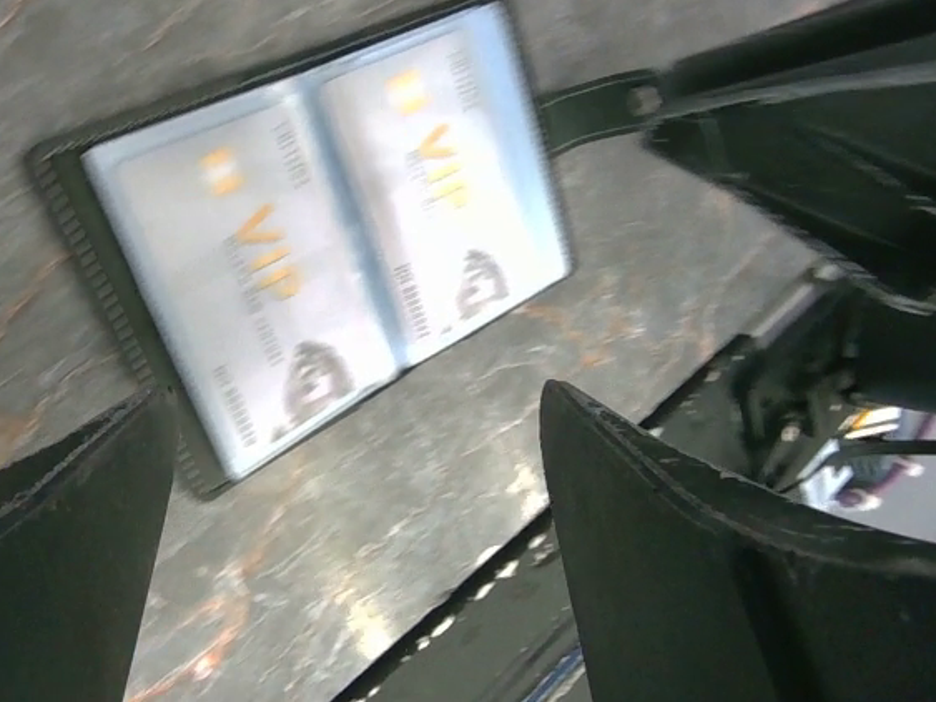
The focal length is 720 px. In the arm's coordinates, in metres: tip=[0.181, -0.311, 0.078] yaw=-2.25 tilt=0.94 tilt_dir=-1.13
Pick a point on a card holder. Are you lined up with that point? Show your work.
Card holder: pixel (308, 213)
Going straight down, the gripper lands at: (252, 367)
Gap right in the picture: about 0.017 m
Gap up in the picture: about 0.042 m
Picture right, in the arm's axes = (cos(yaw), sin(yaw)) = (cos(-2.25), sin(-2.25)) = (-0.628, -0.778)
Picture up, in the arm's axes = (-sin(yaw), cos(yaw)) = (0.778, -0.628)
Move = gap right * picture right + gap up * picture up = 0.017 * (-0.628, -0.778) + 0.042 * (0.778, -0.628) = (0.022, -0.040) m
New position = tip + move = (0.181, -0.311) + (0.022, -0.040) = (0.203, -0.351) m
Length of the move = sqrt(0.022^2 + (-0.040)^2) = 0.046 m
Lined up (within 0.02 m)? 0.046 >= 0.02, so no
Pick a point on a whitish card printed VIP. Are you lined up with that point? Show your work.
Whitish card printed VIP: pixel (220, 200)
Going straight down, the gripper lands at: (252, 367)
Gap right in the picture: about -0.009 m
Gap up in the picture: about 0.044 m
Picture right, in the arm's axes = (cos(yaw), sin(yaw)) = (cos(-2.25), sin(-2.25)) = (-0.628, -0.778)
Picture up, in the arm's axes = (-sin(yaw), cos(yaw)) = (0.778, -0.628)
Move = gap right * picture right + gap up * picture up = -0.009 * (-0.628, -0.778) + 0.044 * (0.778, -0.628) = (0.040, -0.021) m
New position = tip + move = (0.181, -0.311) + (0.040, -0.021) = (0.221, -0.332) m
Length of the move = sqrt(0.040^2 + (-0.021)^2) = 0.045 m
Lined up (within 0.02 m)? 0.045 >= 0.02, so no
